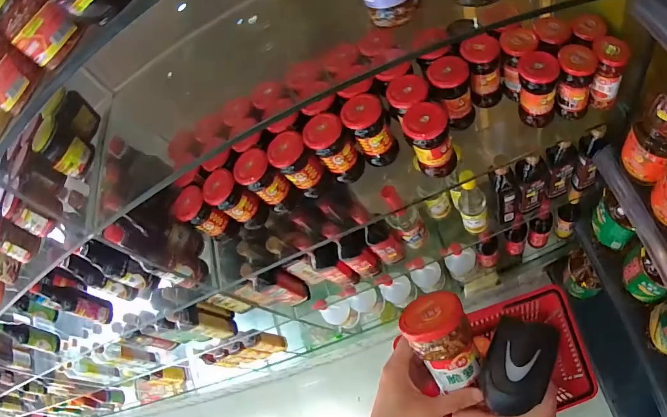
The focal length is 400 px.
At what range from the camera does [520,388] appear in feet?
1.055

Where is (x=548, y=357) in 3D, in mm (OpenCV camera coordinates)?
(200, 146, 325)

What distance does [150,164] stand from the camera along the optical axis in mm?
730

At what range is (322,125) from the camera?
62.6 cm

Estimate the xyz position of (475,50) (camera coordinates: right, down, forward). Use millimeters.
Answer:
(221, -262, 588)

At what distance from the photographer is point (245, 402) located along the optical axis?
186.9cm

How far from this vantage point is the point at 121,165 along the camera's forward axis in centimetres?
68.2

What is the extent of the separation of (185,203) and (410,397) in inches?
19.62

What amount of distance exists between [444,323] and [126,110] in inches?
32.08

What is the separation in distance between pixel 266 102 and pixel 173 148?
0.737 feet

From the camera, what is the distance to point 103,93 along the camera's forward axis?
625mm

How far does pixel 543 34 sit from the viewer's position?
548mm

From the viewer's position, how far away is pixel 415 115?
566 mm

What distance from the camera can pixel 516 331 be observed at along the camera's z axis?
349 millimetres

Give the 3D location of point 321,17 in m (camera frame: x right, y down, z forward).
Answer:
(-0.041, -0.387, 0.756)
